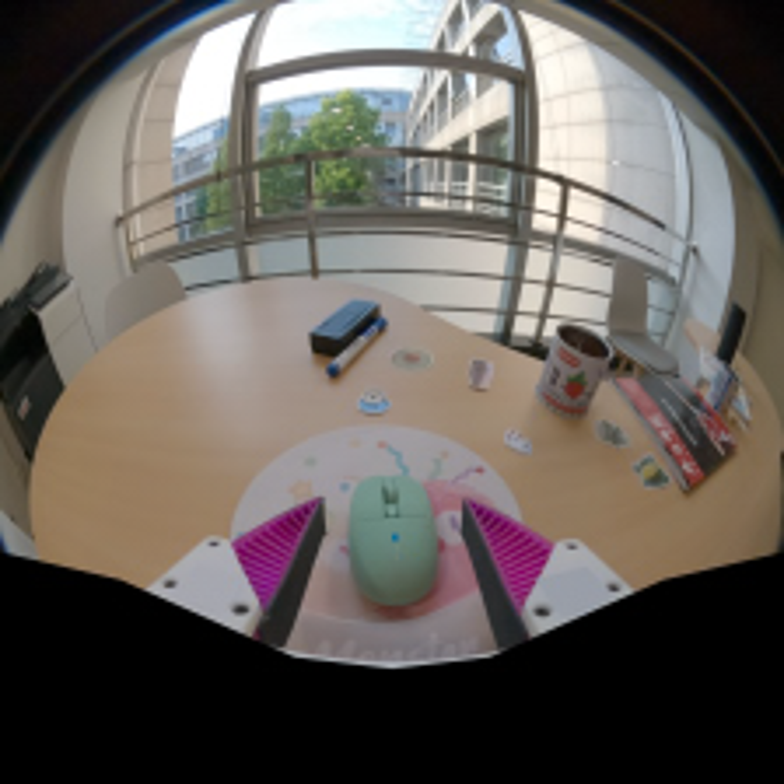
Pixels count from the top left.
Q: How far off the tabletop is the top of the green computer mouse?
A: It reaches 4.3 cm.
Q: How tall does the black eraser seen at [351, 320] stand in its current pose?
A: It's 3.6 cm tall.
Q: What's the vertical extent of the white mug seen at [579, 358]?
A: Its top is 8.2 cm up.
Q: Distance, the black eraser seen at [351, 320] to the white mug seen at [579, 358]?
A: Straight line: 28.8 cm.
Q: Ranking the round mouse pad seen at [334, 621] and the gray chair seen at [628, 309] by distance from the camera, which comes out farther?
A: The gray chair is more distant.
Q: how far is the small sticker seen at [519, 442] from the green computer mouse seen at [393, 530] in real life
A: Best guess: 17.1 cm.
